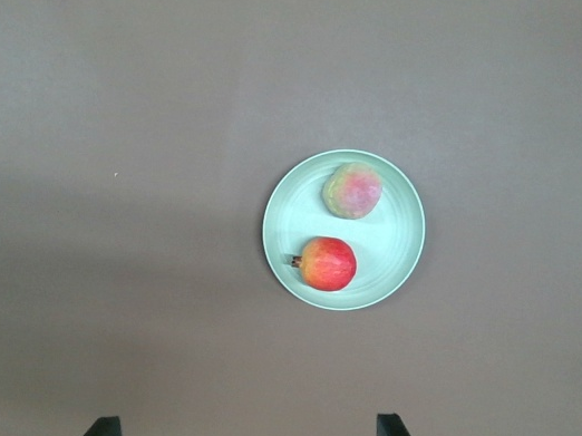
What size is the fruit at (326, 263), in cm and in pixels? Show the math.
Actual size ~ 7.5 cm
Edge pixels: (307, 244), (347, 284)
Apparent size = sqrt((347 - 307)**2 + (284 - 244)**2) = 57 px
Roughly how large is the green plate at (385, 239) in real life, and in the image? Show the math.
Actual size ~ 22.8 cm
Edge pixels: (263, 229), (424, 229)
Apparent size = 424 - 263 = 161 px
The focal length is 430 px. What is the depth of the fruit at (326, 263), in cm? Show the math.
Depth = focal length * actual size / apparent size = 430 * 7.5 / 57 = 56.6 cm
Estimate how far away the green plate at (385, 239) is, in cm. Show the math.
Depth = focal length * actual size / apparent size = 430 * 22.8 / 161 = 60.9 cm
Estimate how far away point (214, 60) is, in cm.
58.3
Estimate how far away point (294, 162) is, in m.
0.607
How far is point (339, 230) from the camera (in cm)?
62.2
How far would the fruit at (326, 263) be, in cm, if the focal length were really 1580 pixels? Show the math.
Depth = focal length * actual size / apparent size = 1580 * 7.5 / 57 = 207.9 cm
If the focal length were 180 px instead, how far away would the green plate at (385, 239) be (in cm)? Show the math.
Depth = focal length * actual size / apparent size = 180 * 22.8 / 161 = 25.5 cm
